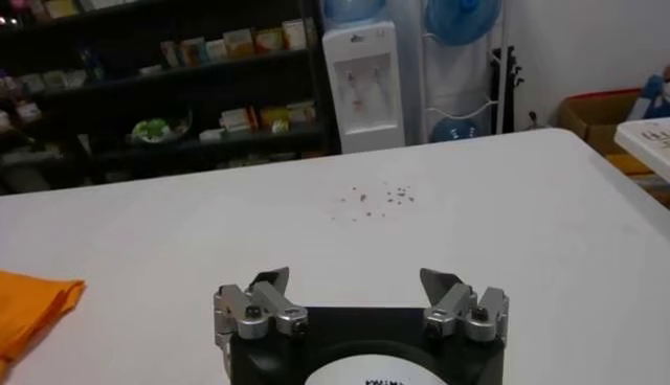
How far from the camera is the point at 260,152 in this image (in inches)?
80.69

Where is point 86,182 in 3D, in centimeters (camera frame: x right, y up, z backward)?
(-170.5, 10.5, -231.0)

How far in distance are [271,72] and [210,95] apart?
391 mm

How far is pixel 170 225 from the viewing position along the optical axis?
53.1cm

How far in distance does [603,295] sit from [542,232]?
0.091 meters

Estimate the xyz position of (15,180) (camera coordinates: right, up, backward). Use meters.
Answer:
(-2.248, 0.122, -2.374)

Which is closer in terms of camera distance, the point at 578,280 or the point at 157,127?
the point at 578,280

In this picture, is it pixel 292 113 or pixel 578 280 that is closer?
pixel 578 280

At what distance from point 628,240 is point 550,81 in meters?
1.724

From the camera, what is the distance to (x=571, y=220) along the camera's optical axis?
386 mm

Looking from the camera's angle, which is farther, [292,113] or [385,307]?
[292,113]

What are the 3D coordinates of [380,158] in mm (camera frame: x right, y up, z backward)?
(73, 67, -588)

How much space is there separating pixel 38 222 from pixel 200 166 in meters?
1.566

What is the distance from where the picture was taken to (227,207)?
0.544 meters

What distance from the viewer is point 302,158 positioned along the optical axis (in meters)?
1.984

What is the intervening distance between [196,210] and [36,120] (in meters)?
1.626

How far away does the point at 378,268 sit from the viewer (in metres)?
0.379

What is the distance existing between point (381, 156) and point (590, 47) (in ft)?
5.503

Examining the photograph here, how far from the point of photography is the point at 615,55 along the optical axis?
164.6 cm

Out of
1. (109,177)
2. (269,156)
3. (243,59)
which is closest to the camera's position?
(243,59)

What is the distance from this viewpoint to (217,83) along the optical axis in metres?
1.902

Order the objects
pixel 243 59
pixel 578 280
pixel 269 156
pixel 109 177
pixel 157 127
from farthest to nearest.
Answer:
pixel 109 177, pixel 269 156, pixel 157 127, pixel 243 59, pixel 578 280

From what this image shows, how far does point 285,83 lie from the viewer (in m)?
1.869
